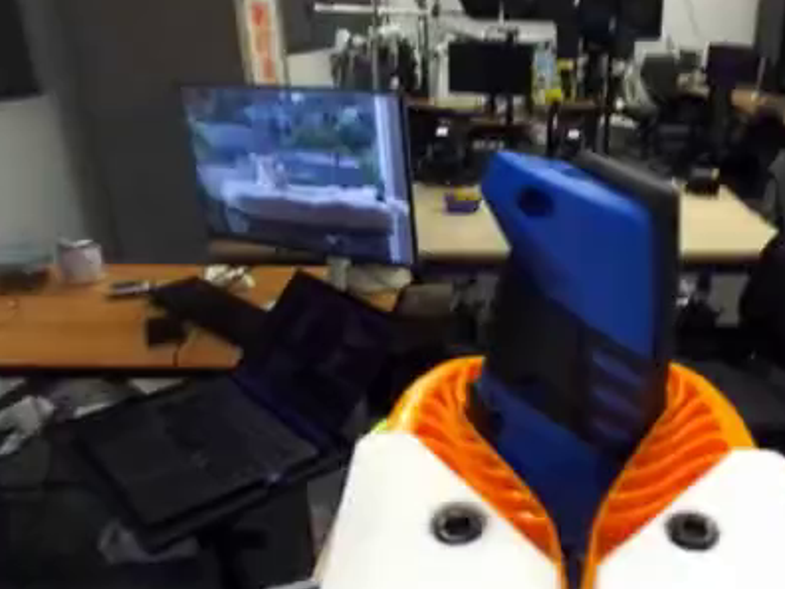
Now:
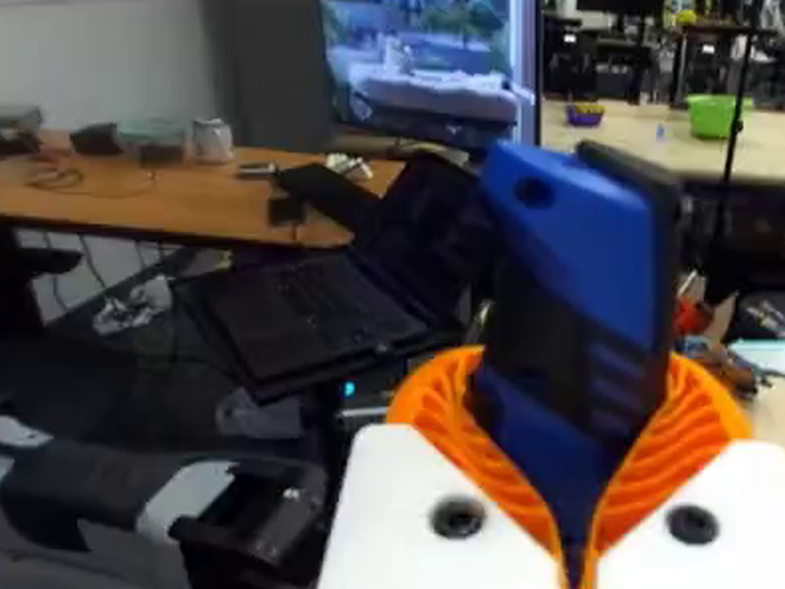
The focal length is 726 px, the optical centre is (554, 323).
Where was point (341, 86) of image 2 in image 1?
[215, 201]
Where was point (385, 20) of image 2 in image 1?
[256, 141]
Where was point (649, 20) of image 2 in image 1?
[519, 100]
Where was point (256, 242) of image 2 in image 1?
[134, 368]
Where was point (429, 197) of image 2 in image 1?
[310, 320]
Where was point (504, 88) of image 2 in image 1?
[378, 200]
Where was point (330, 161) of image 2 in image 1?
[208, 274]
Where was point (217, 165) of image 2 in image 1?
[86, 287]
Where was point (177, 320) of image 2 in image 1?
[50, 445]
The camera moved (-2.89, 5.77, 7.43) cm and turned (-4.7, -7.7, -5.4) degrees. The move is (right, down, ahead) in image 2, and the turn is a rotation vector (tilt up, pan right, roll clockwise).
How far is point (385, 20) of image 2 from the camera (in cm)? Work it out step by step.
Same point in image 1: (256, 141)
Lens distortion: small
Without the rotation = (256, 141) rotated by (4.7, 7.7, 5.4) degrees = (379, 63)
Shift in y = 63 − 20 = 43 px
Pixels from centre = 63 − 323 = -260 px
Depth = (focal length × move down − pixels from centre × move ahead) / shift = (726 × 5.77 − (-260) × 7.43) / 43 = (4189.02 − (-1931.8)) / 43 = 6120.82 / 43 = 142.3 cm
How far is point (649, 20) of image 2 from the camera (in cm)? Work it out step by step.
Same point in image 1: (519, 100)
Lens distortion: small
Without the rotation = (519, 100) rotated by (4.7, 7.7, 5.4) degrees = (642, 34)
Shift in y = 34 − 20 = 14 px
Pixels from centre = 34 − 323 = -289 px
Depth = (focal length × move down − pixels from centre × move ahead) / shift = (726 × 5.77 − (-289) × 7.43) / 14 = (4189.02 − (-2147.27)) / 14 = 6336.29 / 14 = 452.6 cm
